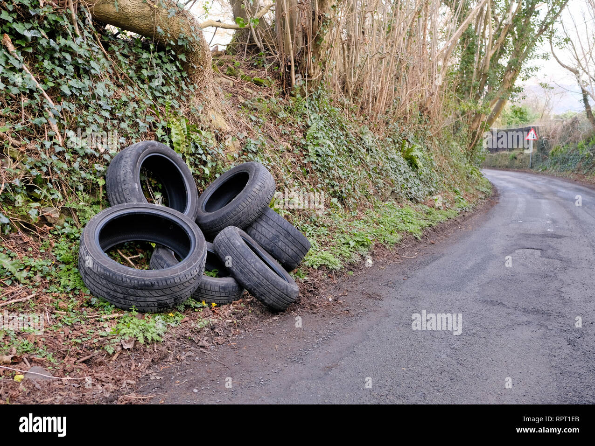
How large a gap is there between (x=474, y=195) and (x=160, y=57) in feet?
44.0

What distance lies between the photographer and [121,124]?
5.76m

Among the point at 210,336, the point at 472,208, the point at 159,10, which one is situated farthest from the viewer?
the point at 472,208

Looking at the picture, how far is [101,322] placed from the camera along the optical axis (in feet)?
12.6

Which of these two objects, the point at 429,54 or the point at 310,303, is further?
the point at 429,54

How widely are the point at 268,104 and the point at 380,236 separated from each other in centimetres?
407

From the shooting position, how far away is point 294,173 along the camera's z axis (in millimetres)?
8540

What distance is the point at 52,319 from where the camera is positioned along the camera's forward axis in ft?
12.4

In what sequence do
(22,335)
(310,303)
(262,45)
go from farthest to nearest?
(262,45), (310,303), (22,335)

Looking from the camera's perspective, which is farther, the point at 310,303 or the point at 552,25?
the point at 552,25

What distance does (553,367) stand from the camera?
3510 millimetres

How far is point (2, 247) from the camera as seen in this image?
4204 millimetres

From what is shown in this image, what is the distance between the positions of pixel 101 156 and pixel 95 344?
9.20 feet

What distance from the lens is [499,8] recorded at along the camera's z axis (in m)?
19.9

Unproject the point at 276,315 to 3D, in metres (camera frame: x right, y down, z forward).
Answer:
(-0.25, 1.09, 4.78)

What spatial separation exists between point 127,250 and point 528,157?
115ft

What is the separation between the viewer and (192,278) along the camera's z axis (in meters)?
4.22

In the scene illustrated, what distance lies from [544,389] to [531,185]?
21.6 m

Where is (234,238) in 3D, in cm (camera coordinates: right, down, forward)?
(-77, 19, 490)

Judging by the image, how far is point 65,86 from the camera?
528 cm

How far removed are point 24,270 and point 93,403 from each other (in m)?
1.90

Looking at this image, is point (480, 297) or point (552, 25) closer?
point (480, 297)

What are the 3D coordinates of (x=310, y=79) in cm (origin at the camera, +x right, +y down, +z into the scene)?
(32, -366, 1027)
